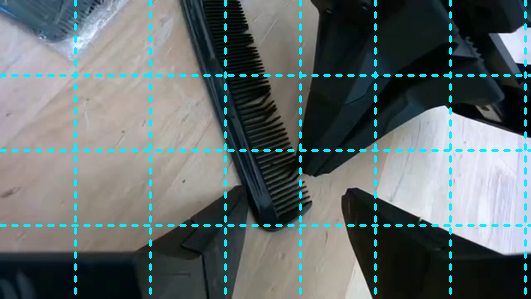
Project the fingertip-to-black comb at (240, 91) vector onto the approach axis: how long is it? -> 0.018 m
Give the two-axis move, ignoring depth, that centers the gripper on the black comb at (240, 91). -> left 0.022 m / up 0.039 m
